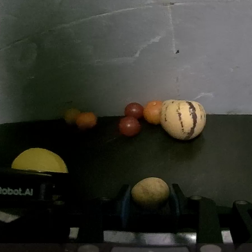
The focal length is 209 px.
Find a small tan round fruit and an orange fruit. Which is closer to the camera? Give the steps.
Small tan round fruit: pixel (150, 192), depth: about 13.8 cm
Orange fruit: pixel (153, 111), depth: about 24.6 cm
Depths: 13.8 < 24.6
Answer: small tan round fruit
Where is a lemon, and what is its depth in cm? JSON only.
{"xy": [39, 160], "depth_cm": 16.6}
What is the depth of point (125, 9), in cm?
18.5
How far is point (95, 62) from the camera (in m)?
0.24
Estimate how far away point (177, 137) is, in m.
0.22
